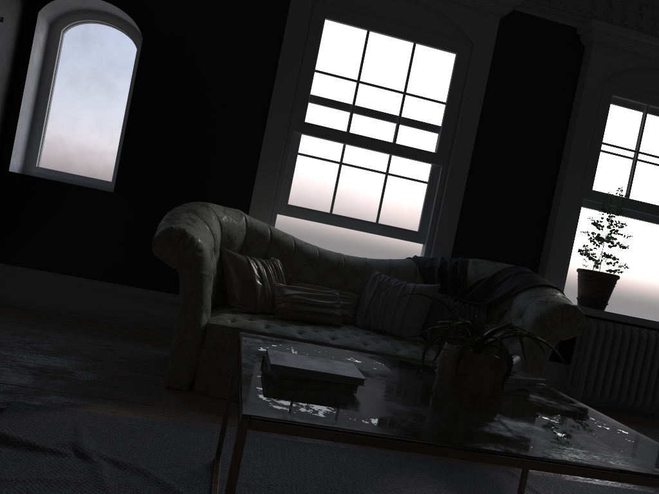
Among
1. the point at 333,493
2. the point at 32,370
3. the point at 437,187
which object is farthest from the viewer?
the point at 437,187

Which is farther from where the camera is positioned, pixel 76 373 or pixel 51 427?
pixel 76 373

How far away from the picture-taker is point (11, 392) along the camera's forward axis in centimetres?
278

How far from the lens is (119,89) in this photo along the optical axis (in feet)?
16.6

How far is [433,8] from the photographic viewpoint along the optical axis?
16.5ft

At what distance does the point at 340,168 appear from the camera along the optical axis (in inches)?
198

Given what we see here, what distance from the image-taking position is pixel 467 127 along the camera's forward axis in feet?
16.7

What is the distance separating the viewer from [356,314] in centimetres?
429

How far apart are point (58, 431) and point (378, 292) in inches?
95.2

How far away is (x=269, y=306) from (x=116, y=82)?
267 cm

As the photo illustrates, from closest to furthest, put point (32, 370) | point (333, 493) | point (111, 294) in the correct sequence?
point (333, 493)
point (32, 370)
point (111, 294)

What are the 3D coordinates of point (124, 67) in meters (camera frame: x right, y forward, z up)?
(-1.82, 5.06, 1.69)

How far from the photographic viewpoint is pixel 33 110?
16.1 feet

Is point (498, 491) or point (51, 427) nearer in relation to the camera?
point (51, 427)

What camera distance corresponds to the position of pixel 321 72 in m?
4.92

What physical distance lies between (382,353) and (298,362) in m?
1.77

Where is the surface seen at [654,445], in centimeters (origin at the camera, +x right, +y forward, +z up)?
(109, 191, -62)

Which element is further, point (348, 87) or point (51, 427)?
point (348, 87)

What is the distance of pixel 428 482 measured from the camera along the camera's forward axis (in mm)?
2683

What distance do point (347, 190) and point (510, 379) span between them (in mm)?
3111

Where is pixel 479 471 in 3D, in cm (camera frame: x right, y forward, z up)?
(78, 297, -111)

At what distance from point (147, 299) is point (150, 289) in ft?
0.29

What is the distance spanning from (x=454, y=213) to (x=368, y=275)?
3.84 ft
